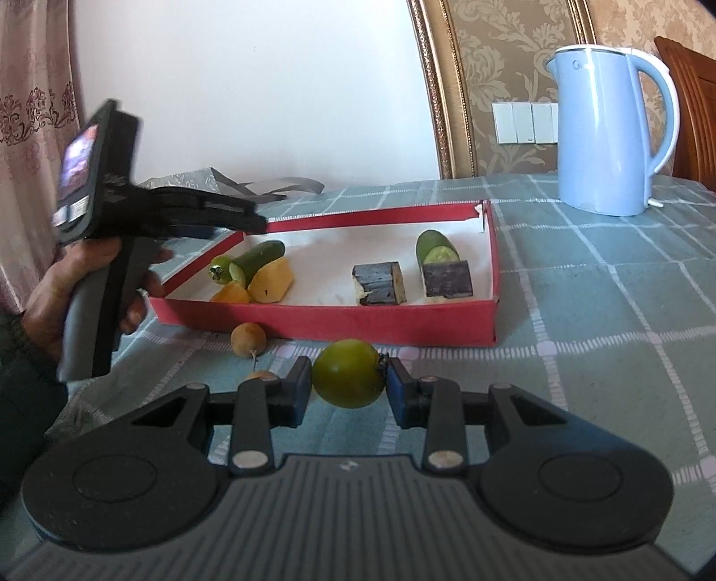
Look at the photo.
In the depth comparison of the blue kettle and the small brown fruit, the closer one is the small brown fruit.
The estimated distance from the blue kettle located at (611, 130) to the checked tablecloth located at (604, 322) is 0.295 m.
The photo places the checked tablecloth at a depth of 0.181 m.
